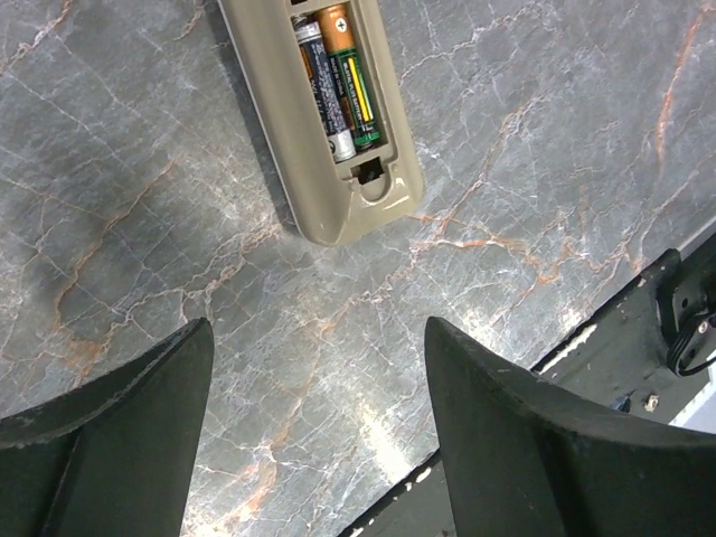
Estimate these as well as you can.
[request] Please report the distance between the lens and the point at (408,371). Measure in centimetres. Leave out the unit.
[reply] 21.7
[request] Which is the more faraway one, the point at (95,122) or the point at (646,237)?
[reply] point at (646,237)
[request] Estimate how far from the lens the point at (520,105) is. Measure in centimetres. Leave out the unit.
[reply] 21.7
[request] Depth to the point at (224,493), please. Measure in centimetres. Leave out the unit.
[reply] 18.3
[request] Give me the range from the camera to the point at (675,74). Measure in centimetres. Leave out the unit.
[reply] 26.6
[request] how far the point at (566,332) from the point at (408,371)
Measure in centimetres. Leave out the unit.
[reply] 10.2
[request] i need the depth for the point at (566,332)
Measure in centimetres. Leave out the unit.
[reply] 26.6
[request] Say how far the point at (95,122) is from the point at (646,237). Measure in centimetres. Leave out the unit.
[reply] 28.2
